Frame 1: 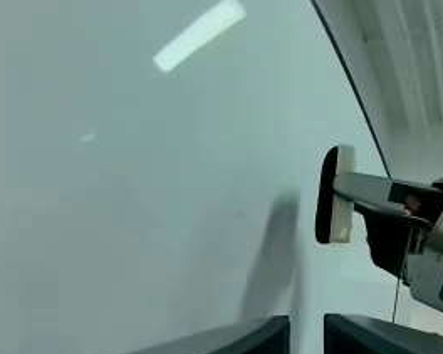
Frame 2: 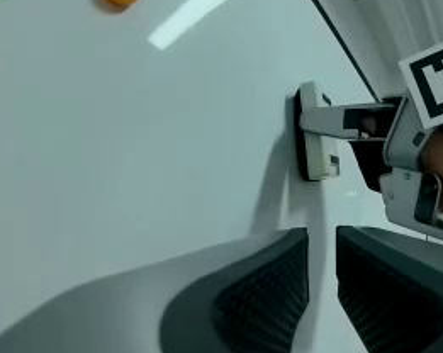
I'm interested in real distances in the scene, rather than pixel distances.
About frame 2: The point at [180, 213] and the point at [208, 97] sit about 3.6 inches from each other.
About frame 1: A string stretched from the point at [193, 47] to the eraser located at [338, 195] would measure 7.8 inches.
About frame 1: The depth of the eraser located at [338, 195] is 9.2 inches.
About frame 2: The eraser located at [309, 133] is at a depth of 10.2 inches.
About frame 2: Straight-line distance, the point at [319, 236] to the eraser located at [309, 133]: 5.0 inches.
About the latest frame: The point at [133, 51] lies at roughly 6.7 inches from the camera.
